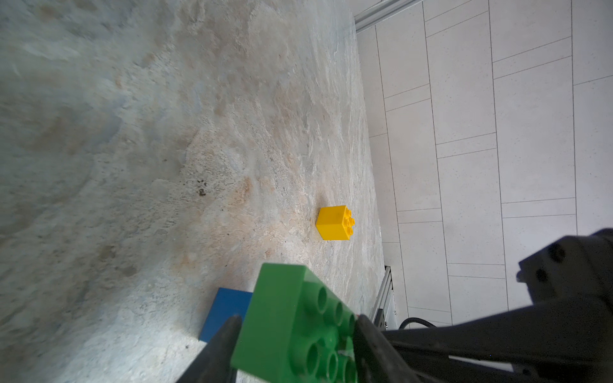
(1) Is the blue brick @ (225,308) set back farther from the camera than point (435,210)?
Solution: No
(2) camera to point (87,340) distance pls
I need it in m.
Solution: 0.089m
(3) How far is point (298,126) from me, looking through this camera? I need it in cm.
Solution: 26.3cm
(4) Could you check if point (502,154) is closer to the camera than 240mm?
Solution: No
